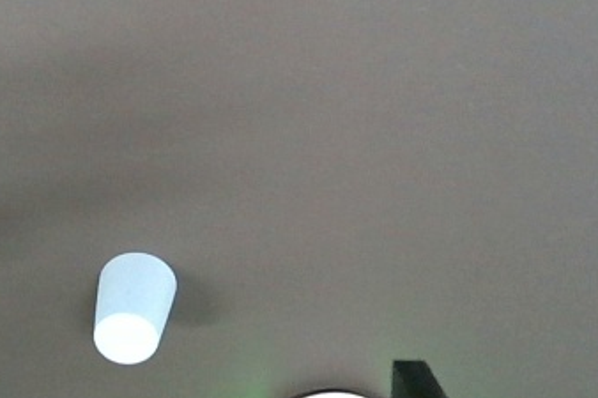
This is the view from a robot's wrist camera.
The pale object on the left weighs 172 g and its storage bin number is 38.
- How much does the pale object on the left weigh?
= It weighs 172 g.
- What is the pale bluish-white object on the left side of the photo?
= a plain cylinder-shaped object
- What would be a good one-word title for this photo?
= Cylinder
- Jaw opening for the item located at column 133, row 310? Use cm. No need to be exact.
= 7
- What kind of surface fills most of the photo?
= a plain grey-brown surface
